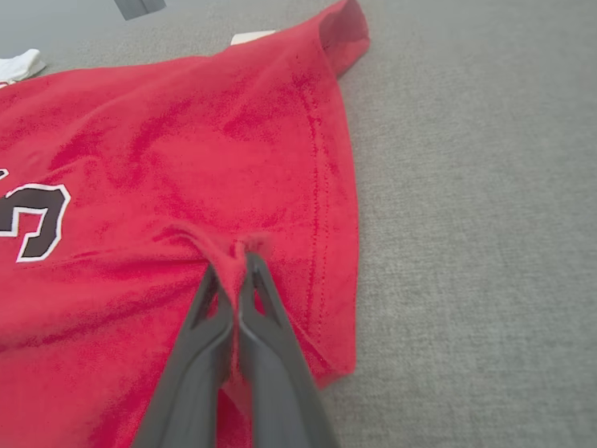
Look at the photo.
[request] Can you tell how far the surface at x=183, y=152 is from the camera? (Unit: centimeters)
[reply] 19.0 cm
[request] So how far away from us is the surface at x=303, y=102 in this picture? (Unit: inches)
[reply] 7.5 in
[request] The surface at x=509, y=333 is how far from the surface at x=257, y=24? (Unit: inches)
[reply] 9.3 in
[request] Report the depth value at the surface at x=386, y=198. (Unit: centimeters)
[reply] 17.0 cm
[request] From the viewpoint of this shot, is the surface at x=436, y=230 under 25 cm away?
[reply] Yes
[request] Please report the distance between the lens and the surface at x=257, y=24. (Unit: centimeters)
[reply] 27.0 cm
